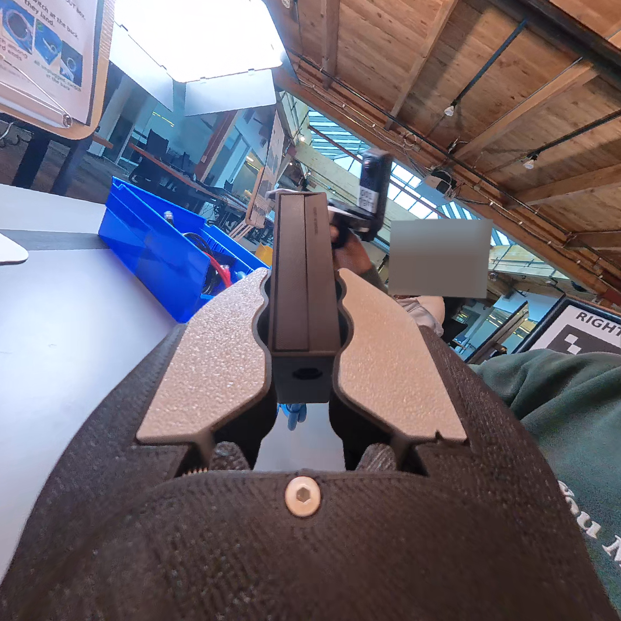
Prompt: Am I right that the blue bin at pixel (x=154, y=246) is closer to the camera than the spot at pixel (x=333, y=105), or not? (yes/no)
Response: yes

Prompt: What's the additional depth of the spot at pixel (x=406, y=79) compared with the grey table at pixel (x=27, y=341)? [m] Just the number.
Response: 3.507

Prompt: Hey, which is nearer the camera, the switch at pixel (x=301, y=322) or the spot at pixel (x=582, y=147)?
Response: switch at pixel (x=301, y=322)

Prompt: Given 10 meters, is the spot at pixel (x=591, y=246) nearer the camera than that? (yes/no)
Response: yes

